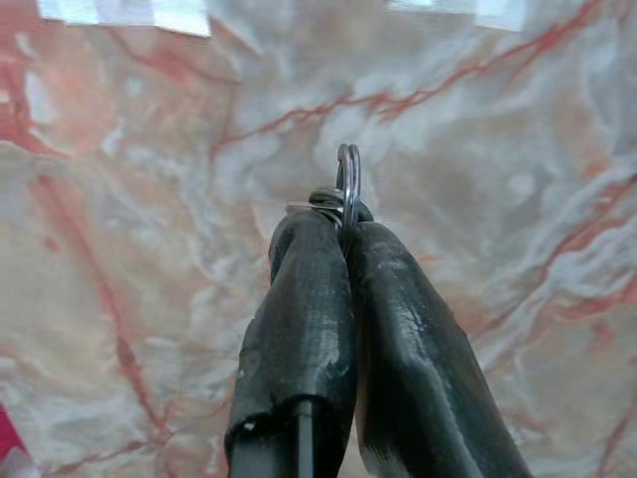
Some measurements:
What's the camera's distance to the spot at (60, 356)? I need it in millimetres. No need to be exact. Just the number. 395
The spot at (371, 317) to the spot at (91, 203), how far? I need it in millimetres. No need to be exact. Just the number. 319
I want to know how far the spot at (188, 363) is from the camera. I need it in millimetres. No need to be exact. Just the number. 408
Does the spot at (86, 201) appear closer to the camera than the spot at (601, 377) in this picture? Yes.
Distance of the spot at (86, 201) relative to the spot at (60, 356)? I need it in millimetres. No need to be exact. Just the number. 181
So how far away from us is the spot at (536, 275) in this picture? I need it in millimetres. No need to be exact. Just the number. 383
